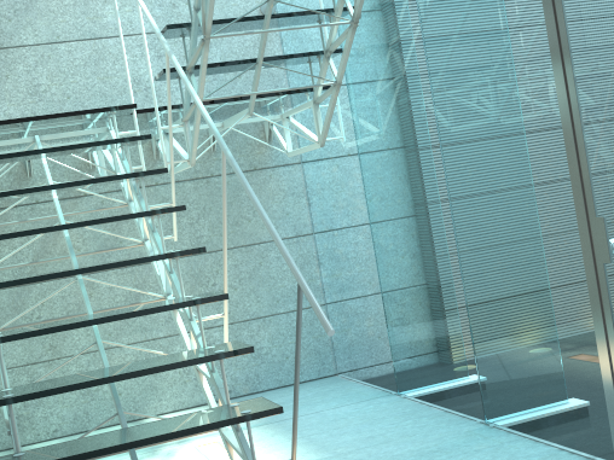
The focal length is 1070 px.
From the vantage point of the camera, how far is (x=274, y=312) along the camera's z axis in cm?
594

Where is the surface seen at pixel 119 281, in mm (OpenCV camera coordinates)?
(-985, 273, 5702)

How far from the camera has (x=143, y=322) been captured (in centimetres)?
573

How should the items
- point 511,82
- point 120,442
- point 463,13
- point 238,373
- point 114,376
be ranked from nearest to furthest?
point 120,442, point 114,376, point 511,82, point 463,13, point 238,373

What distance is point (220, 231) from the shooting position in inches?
231

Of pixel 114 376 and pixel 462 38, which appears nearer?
pixel 114 376

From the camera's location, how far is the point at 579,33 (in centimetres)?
314

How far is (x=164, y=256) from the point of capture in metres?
3.71

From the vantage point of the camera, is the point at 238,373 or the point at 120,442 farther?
the point at 238,373

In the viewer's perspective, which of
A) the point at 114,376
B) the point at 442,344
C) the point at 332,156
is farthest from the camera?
the point at 332,156

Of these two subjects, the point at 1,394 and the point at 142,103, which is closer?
the point at 1,394

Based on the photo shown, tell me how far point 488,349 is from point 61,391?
1.70 meters

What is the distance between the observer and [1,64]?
556 cm

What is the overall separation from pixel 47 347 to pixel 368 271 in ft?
5.61

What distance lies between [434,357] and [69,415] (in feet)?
6.78

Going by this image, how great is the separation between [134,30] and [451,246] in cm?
239

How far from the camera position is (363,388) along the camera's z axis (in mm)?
5507

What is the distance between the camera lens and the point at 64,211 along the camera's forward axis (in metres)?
5.63

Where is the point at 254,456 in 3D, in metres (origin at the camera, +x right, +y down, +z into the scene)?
(-0.15, 0.66, 3.11)

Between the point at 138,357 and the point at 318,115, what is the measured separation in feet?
5.49

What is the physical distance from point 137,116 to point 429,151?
146 cm

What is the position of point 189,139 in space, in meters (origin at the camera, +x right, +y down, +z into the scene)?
(-0.53, -0.41, 4.88)

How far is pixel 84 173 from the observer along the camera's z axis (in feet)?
17.4
